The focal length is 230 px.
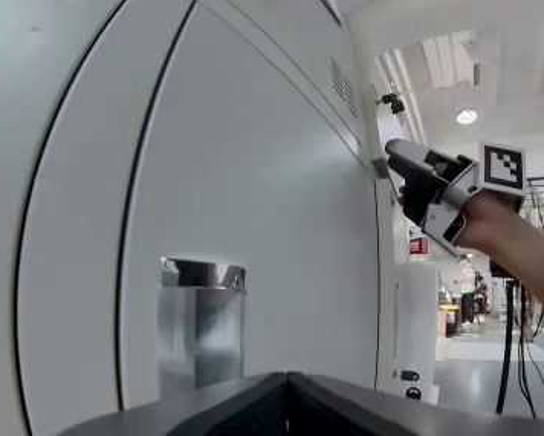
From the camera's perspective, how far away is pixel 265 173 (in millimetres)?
136

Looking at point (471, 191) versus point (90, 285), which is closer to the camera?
point (90, 285)

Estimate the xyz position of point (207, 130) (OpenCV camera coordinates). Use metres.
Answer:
(-0.031, -0.042, 0.109)

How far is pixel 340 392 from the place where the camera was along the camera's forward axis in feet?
0.234

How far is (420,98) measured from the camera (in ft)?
14.123

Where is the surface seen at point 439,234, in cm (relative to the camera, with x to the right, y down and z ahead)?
(21.6, 1.5, 25.9)

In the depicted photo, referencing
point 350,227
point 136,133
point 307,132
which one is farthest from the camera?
point 350,227

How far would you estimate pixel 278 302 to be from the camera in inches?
4.95

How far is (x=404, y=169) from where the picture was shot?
0.321 m

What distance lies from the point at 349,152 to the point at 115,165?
0.239 metres

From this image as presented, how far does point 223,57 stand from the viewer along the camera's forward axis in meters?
0.126

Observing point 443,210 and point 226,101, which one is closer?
point 226,101

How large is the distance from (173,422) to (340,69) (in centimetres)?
39.1

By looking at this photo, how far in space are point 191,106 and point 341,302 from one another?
7.08 inches

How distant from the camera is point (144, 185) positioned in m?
0.082

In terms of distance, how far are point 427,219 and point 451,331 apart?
437.3cm

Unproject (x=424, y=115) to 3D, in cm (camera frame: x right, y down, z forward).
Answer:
(342.3, -249.0, 466.8)

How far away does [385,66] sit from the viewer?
3.720m

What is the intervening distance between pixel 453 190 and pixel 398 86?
5165mm

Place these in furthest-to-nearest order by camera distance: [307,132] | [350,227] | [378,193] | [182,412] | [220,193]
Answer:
[378,193], [350,227], [307,132], [220,193], [182,412]

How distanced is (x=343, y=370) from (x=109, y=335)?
0.193m

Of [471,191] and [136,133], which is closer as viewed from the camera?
[136,133]

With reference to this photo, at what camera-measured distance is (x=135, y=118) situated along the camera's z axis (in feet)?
0.270
